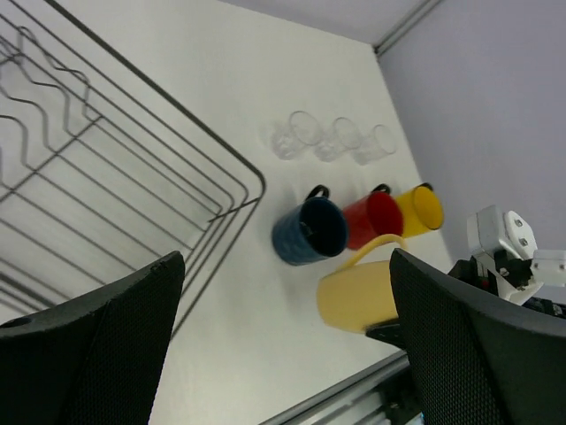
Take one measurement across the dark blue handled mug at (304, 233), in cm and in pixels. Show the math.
Actual size: about 11.6 cm
Edge pixels: (276, 251), (342, 211)
Apparent size = sqrt((342 - 276)^2 + (251 - 211)^2) = 77 px
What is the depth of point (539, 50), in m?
0.67
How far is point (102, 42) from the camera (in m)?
0.38
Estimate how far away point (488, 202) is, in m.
0.78
